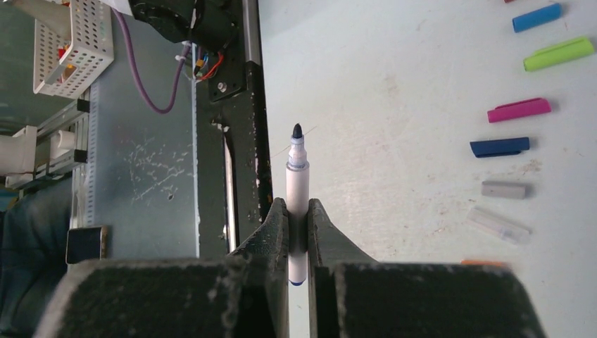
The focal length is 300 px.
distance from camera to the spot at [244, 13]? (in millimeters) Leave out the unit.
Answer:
436
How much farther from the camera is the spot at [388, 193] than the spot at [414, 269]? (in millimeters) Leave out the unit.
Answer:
271
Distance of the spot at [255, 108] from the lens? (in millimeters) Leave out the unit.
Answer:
416
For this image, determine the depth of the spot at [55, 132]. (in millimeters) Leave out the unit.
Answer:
792
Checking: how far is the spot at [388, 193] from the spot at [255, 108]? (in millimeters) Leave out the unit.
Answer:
216
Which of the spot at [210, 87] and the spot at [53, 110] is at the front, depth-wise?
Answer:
spot at [210, 87]
